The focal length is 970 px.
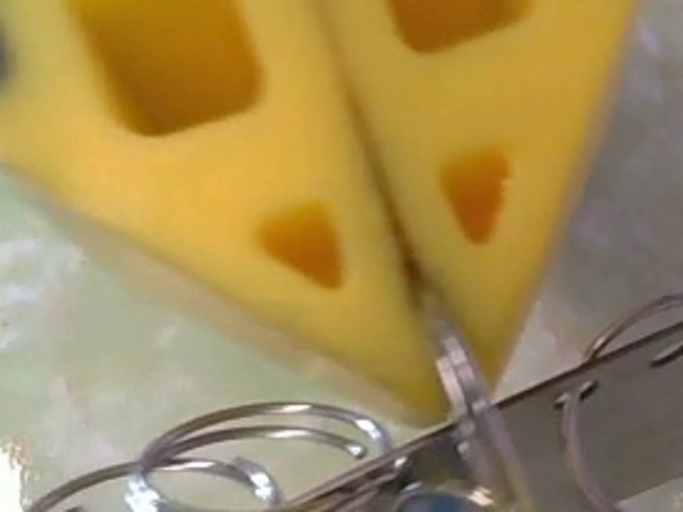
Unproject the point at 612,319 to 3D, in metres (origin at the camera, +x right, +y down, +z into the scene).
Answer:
(0.092, 0.021, 0.323)

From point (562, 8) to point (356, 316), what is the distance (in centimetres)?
2.5

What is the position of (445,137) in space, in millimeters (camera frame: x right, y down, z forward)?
(7, -8, 66)

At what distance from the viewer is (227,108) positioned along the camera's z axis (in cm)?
7.3

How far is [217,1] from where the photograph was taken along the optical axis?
2.64 inches

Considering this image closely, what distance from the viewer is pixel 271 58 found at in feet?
0.214

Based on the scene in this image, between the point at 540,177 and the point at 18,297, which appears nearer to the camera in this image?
the point at 540,177

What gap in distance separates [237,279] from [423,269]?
0.013 m

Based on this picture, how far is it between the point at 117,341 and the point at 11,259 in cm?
4.9

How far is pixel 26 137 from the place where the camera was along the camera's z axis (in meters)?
0.066

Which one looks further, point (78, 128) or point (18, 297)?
point (18, 297)

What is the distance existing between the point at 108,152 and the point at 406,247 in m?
0.020

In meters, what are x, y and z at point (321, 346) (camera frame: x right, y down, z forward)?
(-0.001, 0.006, 0.067)

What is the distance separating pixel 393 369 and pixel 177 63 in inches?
1.00

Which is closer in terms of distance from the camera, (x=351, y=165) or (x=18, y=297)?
(x=351, y=165)

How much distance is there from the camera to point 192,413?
308 mm

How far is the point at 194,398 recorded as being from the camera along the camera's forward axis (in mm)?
311

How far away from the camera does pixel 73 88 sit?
0.065 m

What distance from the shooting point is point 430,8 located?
72 mm

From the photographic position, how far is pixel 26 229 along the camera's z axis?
34.8 centimetres
